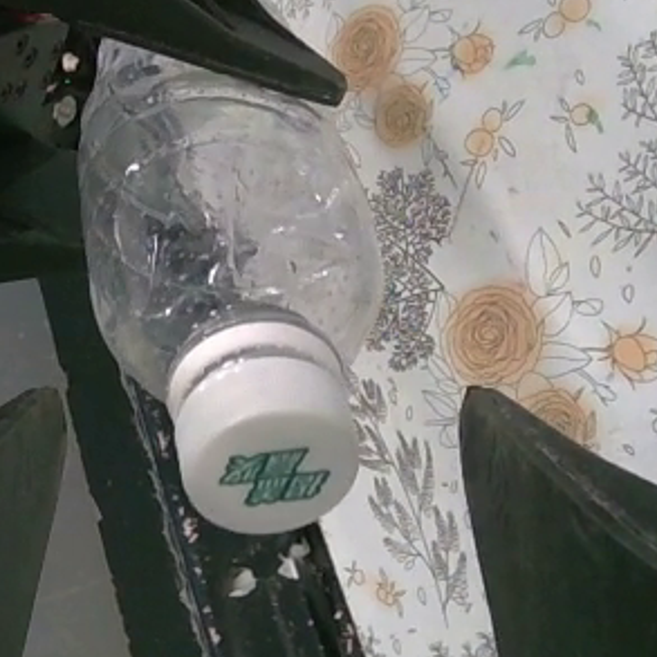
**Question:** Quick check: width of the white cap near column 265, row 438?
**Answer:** 2.9cm.

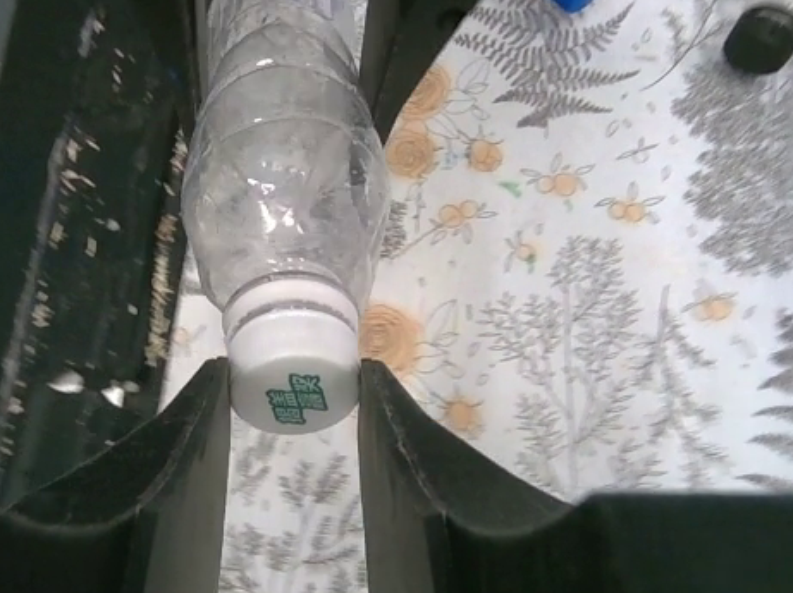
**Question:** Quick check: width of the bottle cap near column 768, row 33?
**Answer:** 3.0cm.

